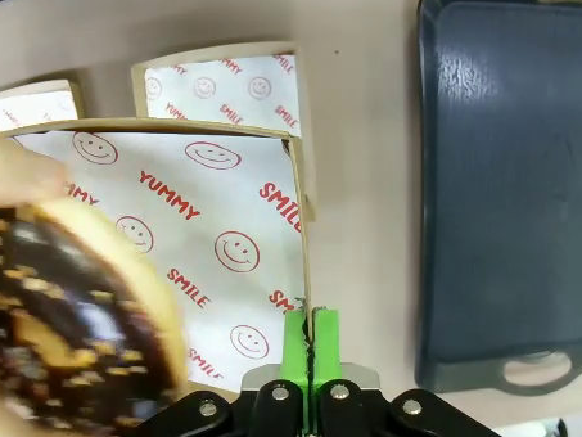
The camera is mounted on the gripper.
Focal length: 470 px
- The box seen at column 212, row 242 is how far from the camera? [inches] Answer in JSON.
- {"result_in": 5.6}
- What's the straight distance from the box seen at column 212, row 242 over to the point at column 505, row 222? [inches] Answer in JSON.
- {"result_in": 12.8}
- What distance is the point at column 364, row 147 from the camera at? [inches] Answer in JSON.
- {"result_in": 14.7}
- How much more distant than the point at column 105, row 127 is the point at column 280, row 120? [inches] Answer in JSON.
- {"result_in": 9.3}
